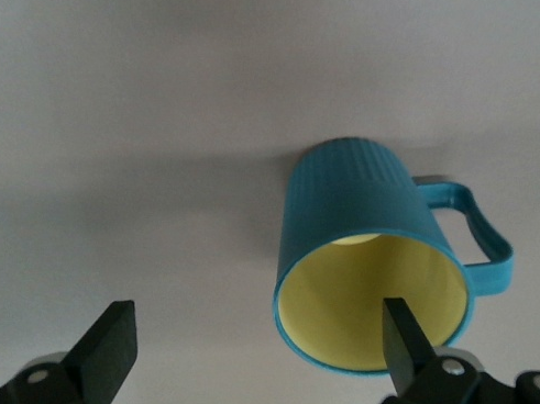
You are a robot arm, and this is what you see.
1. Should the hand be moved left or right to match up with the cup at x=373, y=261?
right
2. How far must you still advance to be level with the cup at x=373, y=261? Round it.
9 centimeters
